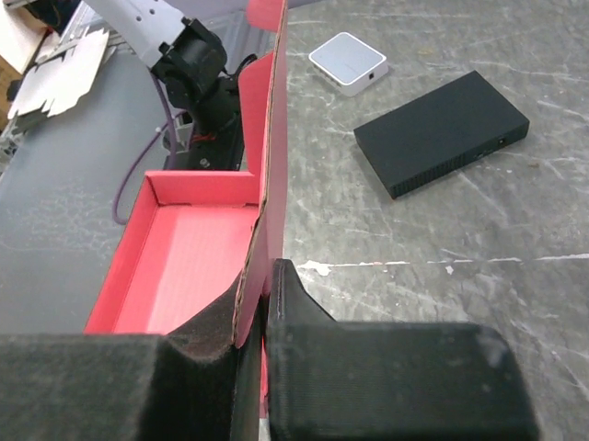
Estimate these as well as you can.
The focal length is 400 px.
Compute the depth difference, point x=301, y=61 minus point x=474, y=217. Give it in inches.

Approx. 8.6 inches.

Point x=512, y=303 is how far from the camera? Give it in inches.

Approx. 14.0 inches.

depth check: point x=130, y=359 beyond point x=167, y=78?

No.

